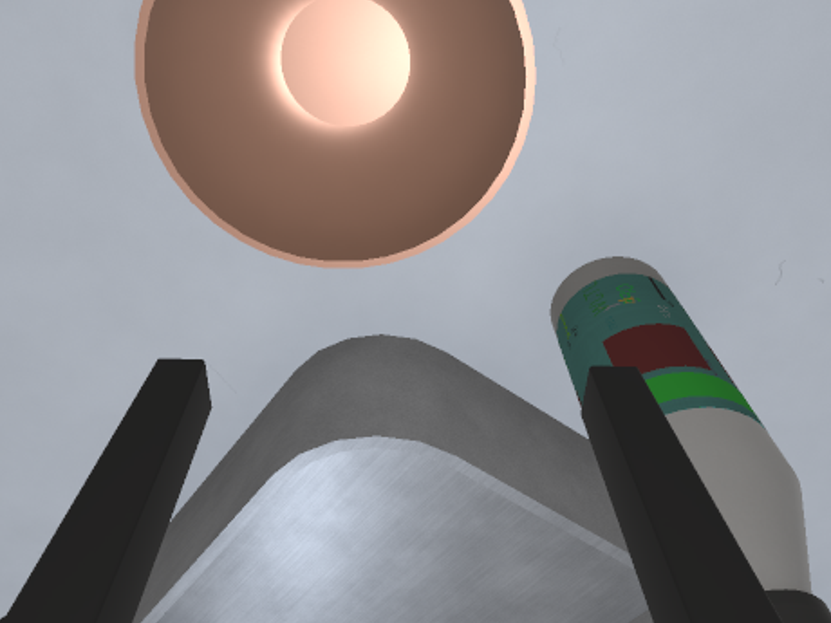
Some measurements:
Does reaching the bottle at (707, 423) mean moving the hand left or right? right
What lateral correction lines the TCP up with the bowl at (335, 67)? 2.4 cm left
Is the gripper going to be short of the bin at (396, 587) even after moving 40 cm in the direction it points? no
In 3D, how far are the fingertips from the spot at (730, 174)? 21.9 cm
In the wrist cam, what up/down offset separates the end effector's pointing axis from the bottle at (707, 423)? 6.5 cm down
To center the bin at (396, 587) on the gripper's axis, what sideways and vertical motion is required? 0.2 cm right, 29.0 cm down
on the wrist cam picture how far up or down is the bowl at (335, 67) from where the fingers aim 1.8 cm up
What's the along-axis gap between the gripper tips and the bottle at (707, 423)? 6.4 cm
